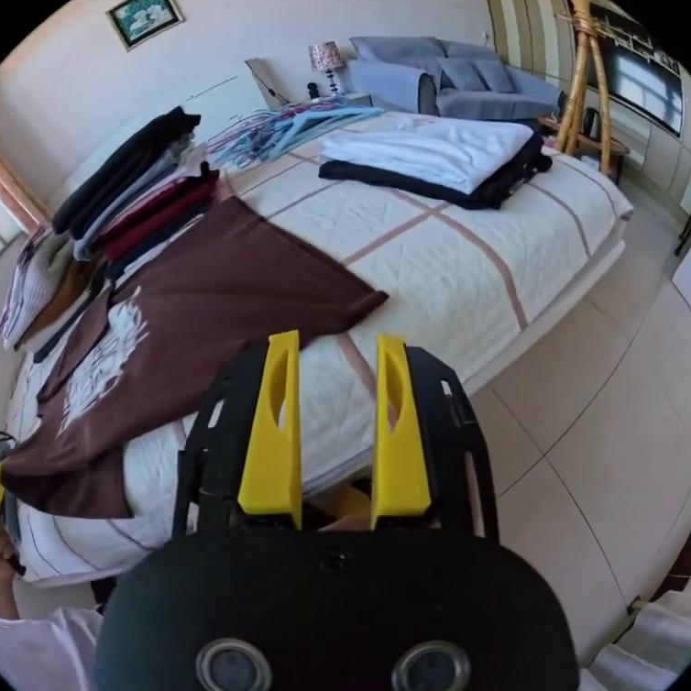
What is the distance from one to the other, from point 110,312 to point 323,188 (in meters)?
0.481

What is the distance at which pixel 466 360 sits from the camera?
0.265 m

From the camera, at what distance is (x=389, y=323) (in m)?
0.251

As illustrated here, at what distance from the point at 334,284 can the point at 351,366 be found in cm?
9.3

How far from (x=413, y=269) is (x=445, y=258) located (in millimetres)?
41

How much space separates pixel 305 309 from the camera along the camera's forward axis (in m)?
0.267

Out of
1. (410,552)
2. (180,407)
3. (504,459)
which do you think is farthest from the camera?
(504,459)

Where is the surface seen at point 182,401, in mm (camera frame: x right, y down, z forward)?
(-174, 57, 238)

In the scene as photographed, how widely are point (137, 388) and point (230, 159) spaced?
2.845 feet

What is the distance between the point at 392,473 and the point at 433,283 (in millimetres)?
233

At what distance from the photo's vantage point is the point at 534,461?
647 mm

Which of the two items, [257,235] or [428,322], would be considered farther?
[257,235]

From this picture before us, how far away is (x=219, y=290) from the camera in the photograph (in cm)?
31.1

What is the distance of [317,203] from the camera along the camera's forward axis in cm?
38.7

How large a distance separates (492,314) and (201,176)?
61.9 cm

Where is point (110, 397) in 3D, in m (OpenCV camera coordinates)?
(-0.327, 0.064, 0.263)

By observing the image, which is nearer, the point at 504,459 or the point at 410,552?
the point at 410,552

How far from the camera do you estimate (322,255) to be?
305 millimetres

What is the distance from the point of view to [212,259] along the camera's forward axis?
1.175 ft

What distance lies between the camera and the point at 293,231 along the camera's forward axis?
0.354 m

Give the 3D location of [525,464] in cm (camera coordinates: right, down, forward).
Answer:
(58.1, 36.2, 65.1)

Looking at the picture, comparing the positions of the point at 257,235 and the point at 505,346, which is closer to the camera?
the point at 505,346

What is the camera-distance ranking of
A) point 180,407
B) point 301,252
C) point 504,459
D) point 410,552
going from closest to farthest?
point 410,552 → point 180,407 → point 301,252 → point 504,459
